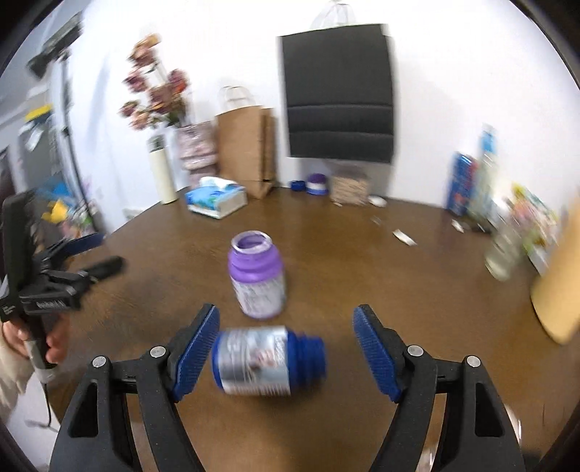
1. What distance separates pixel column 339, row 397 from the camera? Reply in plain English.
The distance between the camera and pixel column 339, row 397 comes out to 18.1 centimetres.
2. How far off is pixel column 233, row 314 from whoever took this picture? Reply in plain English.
Pixel column 233, row 314 sits 28.4 centimetres from the camera.
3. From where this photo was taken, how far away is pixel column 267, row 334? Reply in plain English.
The camera sees pixel column 267, row 334 at a depth of 18.4 centimetres.
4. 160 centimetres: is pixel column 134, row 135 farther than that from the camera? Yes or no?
No
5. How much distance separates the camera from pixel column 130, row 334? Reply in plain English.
The distance from the camera to pixel column 130, row 334 is 24.7 centimetres.
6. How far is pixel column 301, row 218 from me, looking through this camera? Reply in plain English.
Looking through the camera, pixel column 301, row 218 is about 50.2 centimetres away.
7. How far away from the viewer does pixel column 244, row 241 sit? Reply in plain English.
The distance from the camera to pixel column 244, row 241 is 24.9 centimetres.
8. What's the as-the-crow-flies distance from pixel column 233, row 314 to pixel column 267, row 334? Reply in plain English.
As the crow flies, pixel column 233, row 314 to pixel column 267, row 334 is 11.5 centimetres.
